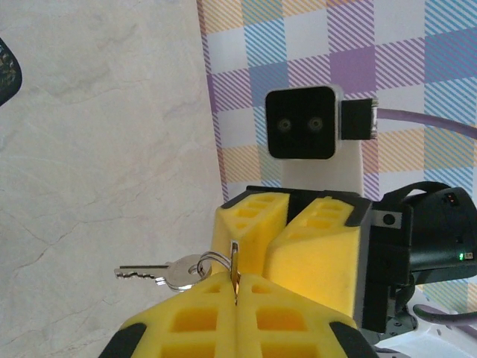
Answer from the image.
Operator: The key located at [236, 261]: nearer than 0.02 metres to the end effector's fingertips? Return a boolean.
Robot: true
